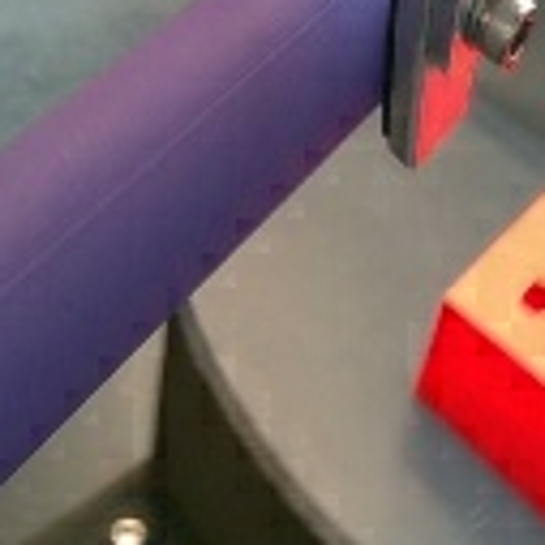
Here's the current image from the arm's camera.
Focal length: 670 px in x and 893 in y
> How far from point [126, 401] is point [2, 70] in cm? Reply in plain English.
Just about 17 cm.
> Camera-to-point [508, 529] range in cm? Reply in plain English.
That's 30 cm.
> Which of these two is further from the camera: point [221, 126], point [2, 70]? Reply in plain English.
Point [2, 70] is the farther one.
